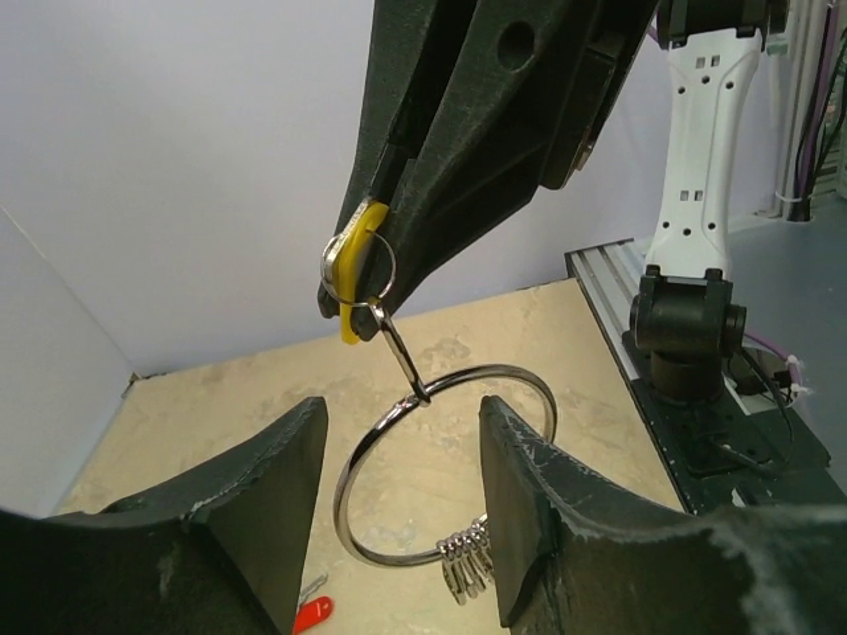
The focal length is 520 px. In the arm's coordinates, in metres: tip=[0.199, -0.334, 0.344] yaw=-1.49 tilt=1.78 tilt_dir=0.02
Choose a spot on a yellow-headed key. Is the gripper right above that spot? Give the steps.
Yellow-headed key: at (351, 285)
Going straight down, the gripper lands at: (401, 408)
Gap right in the image ≈ -0.001 m
Gap up in the image ≈ 0.004 m
Image right, in the arm's axes = (cos(yaw), sin(yaw)) = (cos(-1.49), sin(-1.49)) = (0.081, -0.997)
Image up, in the arm's axes = (-sin(yaw), cos(yaw)) = (0.997, 0.081)
Move = gap right × image right + gap up × image up = -0.001 × (0.081, -0.997) + 0.004 × (0.997, 0.081) = (0.004, 0.001) m
New position = tip + move = (0.199, -0.334) + (0.004, 0.001) = (0.203, -0.333) m
Length of the move = √(0.004² + 0.001²) = 0.004 m
Lined up (within 0.02 m)? 0.004 < 0.02, so yes
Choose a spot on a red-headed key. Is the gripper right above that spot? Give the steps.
Red-headed key: at (314, 614)
Going straight down, the gripper lands at: (401, 408)
Gap right in the image ≈ -0.189 m
Gap up in the image ≈ 0.110 m (as if seen from straight overhead; perspective puts the point's pixel below the landing spot)
Image right, in the arm's axes = (cos(yaw), sin(yaw)) = (cos(-1.49), sin(-1.49)) = (0.081, -0.997)
Image up, in the arm's axes = (-sin(yaw), cos(yaw)) = (0.997, 0.081)
Move = gap right × image right + gap up × image up = -0.189 × (0.081, -0.997) + 0.110 × (0.997, 0.081) = (0.094, 0.197) m
New position = tip + move = (0.199, -0.334) + (0.094, 0.197) = (0.293, -0.137) m
Length of the move = √(0.094² + 0.197²) = 0.218 m
Lined up (within 0.02 m)? 0.218 ≥ 0.02, so no
